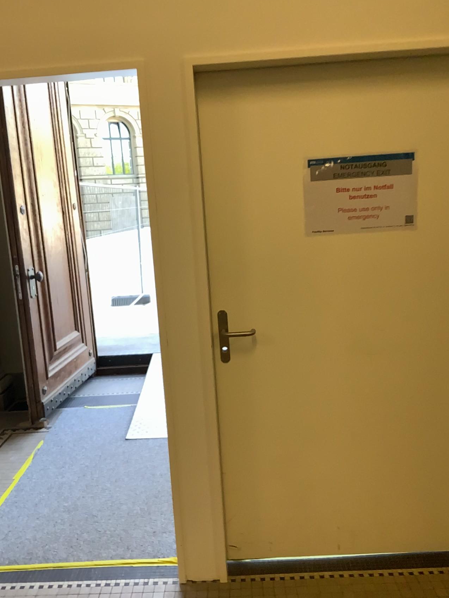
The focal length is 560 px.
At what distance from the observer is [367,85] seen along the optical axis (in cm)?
208

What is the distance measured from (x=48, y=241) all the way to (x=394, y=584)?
10.6 feet

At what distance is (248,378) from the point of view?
2.28m

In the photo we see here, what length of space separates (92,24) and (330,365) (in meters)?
1.54

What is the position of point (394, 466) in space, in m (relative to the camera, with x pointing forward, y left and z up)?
(2.34, -0.70, -0.69)

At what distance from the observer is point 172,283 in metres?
2.12

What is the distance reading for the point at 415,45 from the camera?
1.98m

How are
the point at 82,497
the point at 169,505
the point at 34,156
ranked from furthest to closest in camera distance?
1. the point at 34,156
2. the point at 82,497
3. the point at 169,505

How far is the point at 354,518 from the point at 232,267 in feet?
3.87

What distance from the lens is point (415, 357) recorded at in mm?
2264

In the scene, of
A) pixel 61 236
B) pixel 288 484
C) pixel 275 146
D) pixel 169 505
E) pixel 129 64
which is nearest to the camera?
pixel 129 64

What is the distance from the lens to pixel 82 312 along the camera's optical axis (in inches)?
185

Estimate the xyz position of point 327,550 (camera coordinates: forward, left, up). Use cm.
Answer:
(241, -44, -107)

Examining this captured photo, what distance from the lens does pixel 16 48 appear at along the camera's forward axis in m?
1.97

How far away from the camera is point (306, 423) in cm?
232

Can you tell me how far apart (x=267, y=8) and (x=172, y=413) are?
4.92ft

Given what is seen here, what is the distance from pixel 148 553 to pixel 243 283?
1.27 m

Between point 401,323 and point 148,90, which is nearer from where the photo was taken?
point 148,90

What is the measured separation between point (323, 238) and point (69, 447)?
2305 mm

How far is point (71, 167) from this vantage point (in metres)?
4.51

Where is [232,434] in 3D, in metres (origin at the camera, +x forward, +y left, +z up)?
(2.32, -0.03, -0.56)

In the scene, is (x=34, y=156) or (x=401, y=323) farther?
(x=34, y=156)
